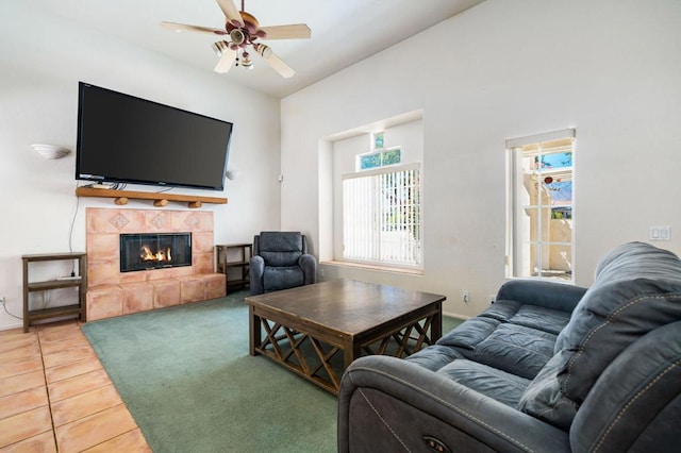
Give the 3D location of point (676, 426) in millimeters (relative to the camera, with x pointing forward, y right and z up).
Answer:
(590, 659, -394)

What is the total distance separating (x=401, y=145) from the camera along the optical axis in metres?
4.39

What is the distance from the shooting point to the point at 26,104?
3348 mm

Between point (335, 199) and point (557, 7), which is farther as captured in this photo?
point (335, 199)

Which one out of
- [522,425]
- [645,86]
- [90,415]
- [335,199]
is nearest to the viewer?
[522,425]

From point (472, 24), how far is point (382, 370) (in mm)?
3803

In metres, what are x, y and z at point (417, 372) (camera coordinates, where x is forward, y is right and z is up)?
(1.00, 0.26, -0.49)

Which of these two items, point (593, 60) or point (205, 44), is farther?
point (205, 44)

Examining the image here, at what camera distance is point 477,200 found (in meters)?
3.35

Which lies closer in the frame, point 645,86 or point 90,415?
point 90,415

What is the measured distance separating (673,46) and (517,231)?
1817mm

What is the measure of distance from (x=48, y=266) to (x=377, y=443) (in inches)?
167

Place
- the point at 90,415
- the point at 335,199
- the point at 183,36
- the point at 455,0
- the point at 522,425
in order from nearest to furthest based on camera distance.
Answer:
1. the point at 522,425
2. the point at 90,415
3. the point at 455,0
4. the point at 183,36
5. the point at 335,199

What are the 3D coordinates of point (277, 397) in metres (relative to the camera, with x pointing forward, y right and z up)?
(1.95, -0.41, -1.11)

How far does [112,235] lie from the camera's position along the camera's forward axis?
3.90 meters

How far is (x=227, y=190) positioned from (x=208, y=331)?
2.62 meters

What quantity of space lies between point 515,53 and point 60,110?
514 cm

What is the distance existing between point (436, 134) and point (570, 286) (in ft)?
7.22

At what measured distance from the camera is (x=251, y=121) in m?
5.37

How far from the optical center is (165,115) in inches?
156

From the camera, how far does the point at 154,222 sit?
4262 mm

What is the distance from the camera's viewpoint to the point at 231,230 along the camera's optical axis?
5.13 m

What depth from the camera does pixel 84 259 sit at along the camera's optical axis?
11.6 ft
